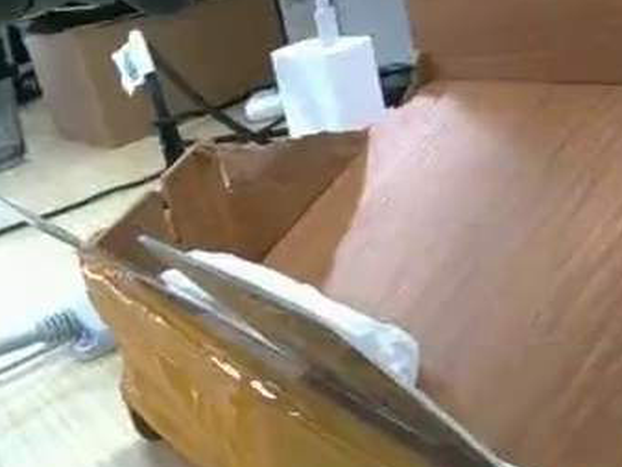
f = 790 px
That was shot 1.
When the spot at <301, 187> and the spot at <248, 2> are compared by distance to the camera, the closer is the spot at <301, 187>.
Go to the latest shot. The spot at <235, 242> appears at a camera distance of 0.268 m.
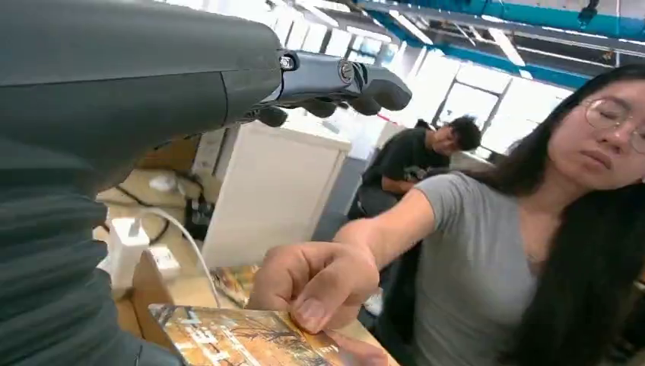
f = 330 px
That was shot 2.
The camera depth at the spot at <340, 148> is 0.538 m.
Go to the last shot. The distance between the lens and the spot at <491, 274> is 0.560 m.
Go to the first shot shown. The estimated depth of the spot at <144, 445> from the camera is 0.264 m.
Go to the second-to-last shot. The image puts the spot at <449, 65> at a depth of 0.293 m.
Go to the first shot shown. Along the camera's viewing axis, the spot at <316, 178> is 0.280 m out.
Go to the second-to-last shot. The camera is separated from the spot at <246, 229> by 0.270 m.
